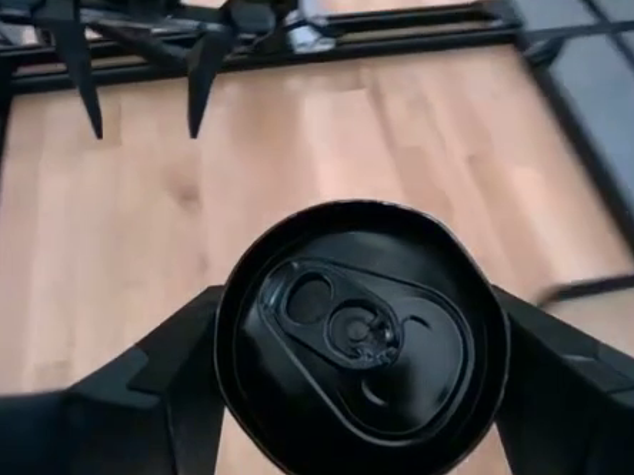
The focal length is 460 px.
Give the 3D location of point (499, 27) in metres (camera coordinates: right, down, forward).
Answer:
(0.271, -0.313, 0.696)

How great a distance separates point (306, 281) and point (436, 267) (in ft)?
0.08

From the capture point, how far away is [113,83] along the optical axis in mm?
622

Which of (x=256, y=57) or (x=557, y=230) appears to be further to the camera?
(x=256, y=57)

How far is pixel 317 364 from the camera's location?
83 mm

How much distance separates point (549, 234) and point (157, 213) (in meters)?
0.45

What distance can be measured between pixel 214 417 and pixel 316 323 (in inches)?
1.12

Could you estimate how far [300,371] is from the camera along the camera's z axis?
8.3 cm

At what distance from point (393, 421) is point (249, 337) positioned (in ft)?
0.10

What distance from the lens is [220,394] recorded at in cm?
8.8

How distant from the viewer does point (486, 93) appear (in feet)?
2.12

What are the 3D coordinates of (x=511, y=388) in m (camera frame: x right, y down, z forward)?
(0.036, 0.028, 0.087)

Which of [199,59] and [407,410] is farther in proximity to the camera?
[199,59]

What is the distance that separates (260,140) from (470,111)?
28.4cm

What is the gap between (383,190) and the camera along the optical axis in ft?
1.84

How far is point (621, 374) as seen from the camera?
0.224 ft

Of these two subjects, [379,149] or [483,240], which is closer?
[483,240]

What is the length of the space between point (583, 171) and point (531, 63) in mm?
183

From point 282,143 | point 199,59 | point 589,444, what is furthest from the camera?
point 282,143

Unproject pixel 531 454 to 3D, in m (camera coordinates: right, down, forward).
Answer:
(0.038, 0.038, 0.083)

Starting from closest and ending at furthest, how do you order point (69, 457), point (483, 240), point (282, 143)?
point (69, 457), point (483, 240), point (282, 143)

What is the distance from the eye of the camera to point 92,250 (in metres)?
0.51

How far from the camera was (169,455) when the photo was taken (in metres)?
0.07
